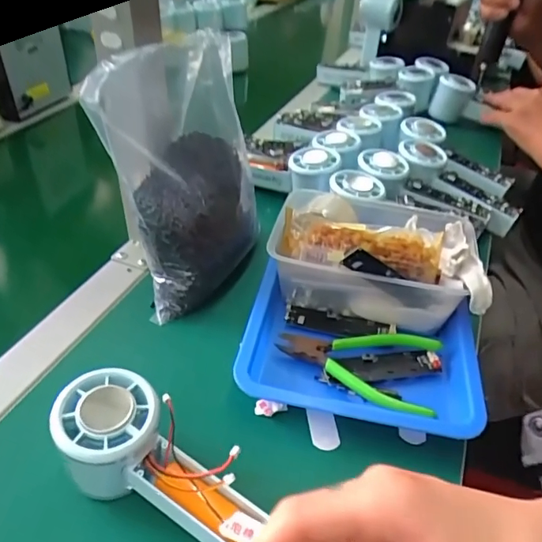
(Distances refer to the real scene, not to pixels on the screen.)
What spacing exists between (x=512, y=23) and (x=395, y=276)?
24.21 inches

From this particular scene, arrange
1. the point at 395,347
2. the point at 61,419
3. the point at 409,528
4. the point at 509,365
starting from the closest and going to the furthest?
1. the point at 409,528
2. the point at 61,419
3. the point at 395,347
4. the point at 509,365

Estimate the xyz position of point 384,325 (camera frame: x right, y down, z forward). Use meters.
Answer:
(0.096, 0.046, 0.408)

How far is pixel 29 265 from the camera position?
0.820 meters

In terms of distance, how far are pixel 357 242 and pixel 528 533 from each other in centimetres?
23.1

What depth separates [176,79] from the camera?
414 mm

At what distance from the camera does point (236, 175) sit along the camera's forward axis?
425 mm

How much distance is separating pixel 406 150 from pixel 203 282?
296mm

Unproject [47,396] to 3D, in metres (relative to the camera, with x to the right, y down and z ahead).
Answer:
(-0.178, 0.100, 0.385)

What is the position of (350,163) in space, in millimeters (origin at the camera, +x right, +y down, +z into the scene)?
(85, -114, 516)

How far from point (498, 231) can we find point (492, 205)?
0.096 feet

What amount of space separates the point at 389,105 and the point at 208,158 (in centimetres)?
35.9

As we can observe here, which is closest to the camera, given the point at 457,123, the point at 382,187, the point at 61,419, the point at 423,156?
the point at 61,419

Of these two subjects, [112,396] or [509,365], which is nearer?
[112,396]

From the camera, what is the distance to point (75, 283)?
2.826 feet

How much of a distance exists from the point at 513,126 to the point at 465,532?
2.048ft

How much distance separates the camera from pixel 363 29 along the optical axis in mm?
983

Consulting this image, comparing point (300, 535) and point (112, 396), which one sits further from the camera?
point (112, 396)

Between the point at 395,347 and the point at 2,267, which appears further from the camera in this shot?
the point at 2,267

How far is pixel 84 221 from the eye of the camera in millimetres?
800

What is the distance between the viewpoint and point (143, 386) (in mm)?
289

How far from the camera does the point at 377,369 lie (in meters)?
0.371

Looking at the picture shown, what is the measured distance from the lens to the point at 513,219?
51.8 cm
